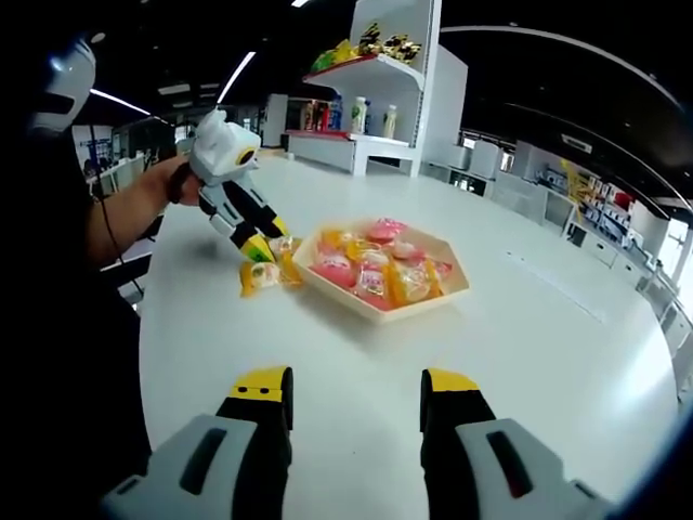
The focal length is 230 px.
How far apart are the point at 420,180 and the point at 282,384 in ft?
3.43

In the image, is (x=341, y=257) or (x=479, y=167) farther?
(x=479, y=167)

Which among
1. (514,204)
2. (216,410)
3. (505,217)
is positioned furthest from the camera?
(514,204)

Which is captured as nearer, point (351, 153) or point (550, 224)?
point (351, 153)

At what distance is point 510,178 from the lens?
1.30 m

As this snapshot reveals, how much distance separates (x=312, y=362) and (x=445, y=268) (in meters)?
0.19

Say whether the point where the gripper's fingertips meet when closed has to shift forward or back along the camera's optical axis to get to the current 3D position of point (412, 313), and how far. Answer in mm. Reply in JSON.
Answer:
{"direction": "forward", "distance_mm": 76}

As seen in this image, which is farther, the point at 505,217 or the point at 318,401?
the point at 505,217

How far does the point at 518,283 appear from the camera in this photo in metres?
0.31

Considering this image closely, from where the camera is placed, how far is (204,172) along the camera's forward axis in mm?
205

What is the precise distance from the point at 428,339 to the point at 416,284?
5.6 centimetres

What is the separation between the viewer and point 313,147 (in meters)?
0.99

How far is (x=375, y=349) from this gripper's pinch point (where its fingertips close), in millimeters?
64

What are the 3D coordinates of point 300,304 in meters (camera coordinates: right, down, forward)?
(-0.056, 0.045, 0.224)

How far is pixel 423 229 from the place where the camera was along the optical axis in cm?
44.5

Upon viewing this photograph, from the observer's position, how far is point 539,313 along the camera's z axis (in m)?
0.24

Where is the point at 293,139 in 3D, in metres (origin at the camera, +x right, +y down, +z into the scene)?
(-0.343, -0.670, 1.100)

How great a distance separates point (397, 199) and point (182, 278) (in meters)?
0.55

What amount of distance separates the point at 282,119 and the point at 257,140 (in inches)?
245.41

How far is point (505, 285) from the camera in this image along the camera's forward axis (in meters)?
0.30

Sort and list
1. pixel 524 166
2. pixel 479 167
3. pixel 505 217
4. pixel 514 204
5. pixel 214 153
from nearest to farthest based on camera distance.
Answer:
pixel 214 153
pixel 505 217
pixel 514 204
pixel 479 167
pixel 524 166

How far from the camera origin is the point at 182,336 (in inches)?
6.24

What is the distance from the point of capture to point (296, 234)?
0.36 m

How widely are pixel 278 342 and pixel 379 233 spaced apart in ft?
0.65

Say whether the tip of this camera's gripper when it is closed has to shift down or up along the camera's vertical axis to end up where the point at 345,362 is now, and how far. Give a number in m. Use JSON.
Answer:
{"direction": "down", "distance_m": 0.027}

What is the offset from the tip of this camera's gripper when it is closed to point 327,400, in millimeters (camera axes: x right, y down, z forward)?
(-32, 45, 14)

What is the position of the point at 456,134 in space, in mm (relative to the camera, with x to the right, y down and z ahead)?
(1448, -1818, 2712)
